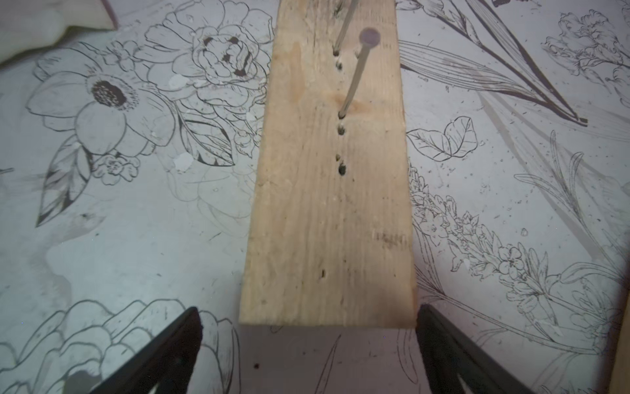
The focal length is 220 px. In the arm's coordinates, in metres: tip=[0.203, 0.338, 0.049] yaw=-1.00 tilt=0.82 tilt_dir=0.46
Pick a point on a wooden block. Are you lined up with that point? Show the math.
Wooden block: at (329, 263)
Spot straight below the gripper: (310, 320)
Offset right in the image ≈ 0.007 m
Offset up in the image ≈ 0.022 m
Image right, in the arm's axes = (cos(yaw), sin(yaw)) = (cos(-1.00), sin(-1.00)) = (0.540, -0.841)
Image up, in the arm's axes = (-sin(yaw), cos(yaw)) = (0.841, 0.540)
Move = offset right · image right + offset up · image up = 0.007 · (0.540, -0.841) + 0.022 · (0.841, 0.540) = (0.022, 0.006) m
New position = tip + move = (0.203, 0.338) + (0.022, 0.006) = (0.225, 0.344) m
Distance to move = √(0.022² + 0.006²) = 0.023 m
Lined up (within 0.02 m)? 0.023 ≥ 0.02, so no
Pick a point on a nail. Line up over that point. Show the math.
Nail: at (348, 18)
Spot straight below the gripper: (310, 320)
Offset right in the image ≈ 0.020 m
Offset up in the image ≈ 0.155 m
Image right, in the arm's axes = (cos(yaw), sin(yaw)) = (cos(-1.00), sin(-1.00)) = (0.540, -0.841)
Image up, in the arm's axes = (-sin(yaw), cos(yaw)) = (0.841, 0.540)
Move = offset right · image right + offset up · image up = 0.020 · (0.540, -0.841) + 0.155 · (0.841, 0.540) = (0.141, 0.067) m
New position = tip + move = (0.203, 0.338) + (0.141, 0.067) = (0.344, 0.405) m
Distance to move = √(0.141² + 0.067²) = 0.156 m
Already lined up (within 0.02 m)? 0.156 ≥ 0.02, so no
